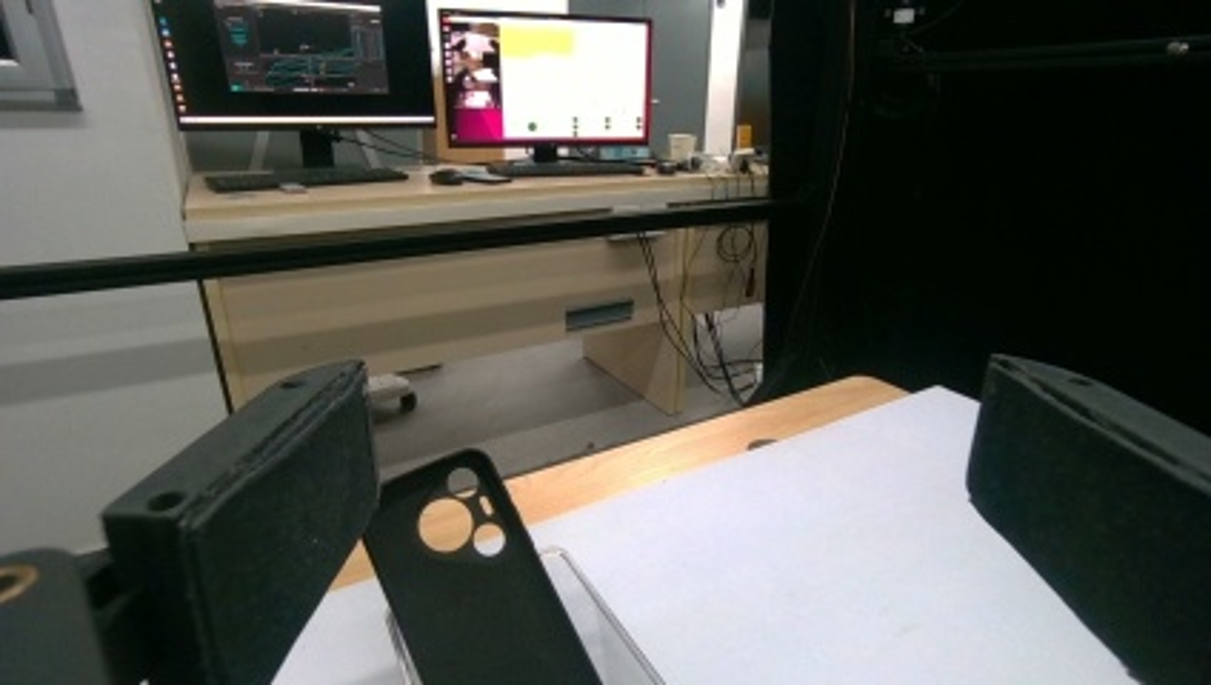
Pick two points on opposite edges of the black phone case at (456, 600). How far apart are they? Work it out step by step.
True size ≈ 7.7 cm
Edges: (400, 628), (539, 560)
Size in the image = √((539 − 400)² + (628 − 560)²) = 155 px
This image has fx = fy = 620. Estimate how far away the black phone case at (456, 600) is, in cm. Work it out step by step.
Depth = focal length × true size / size in the image = 620 × 7.7 / 155 = 30.8 cm
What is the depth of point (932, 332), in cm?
148.6
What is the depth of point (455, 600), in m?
0.319
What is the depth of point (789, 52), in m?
1.417
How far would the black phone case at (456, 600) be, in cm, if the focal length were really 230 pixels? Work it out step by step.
Depth = focal length × true size / size in the image = 230 × 7.7 / 155 = 11.4 cm
